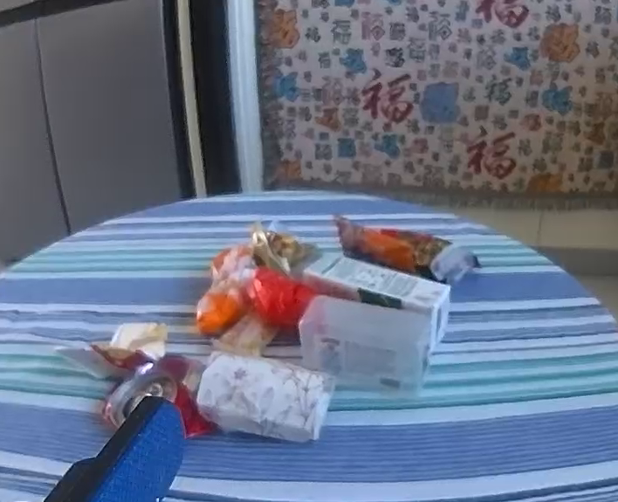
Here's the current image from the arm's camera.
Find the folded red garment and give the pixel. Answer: I don't see a folded red garment.
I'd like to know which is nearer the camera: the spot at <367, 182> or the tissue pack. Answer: The tissue pack, it seems.
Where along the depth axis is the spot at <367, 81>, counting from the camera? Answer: 44.8in or so.
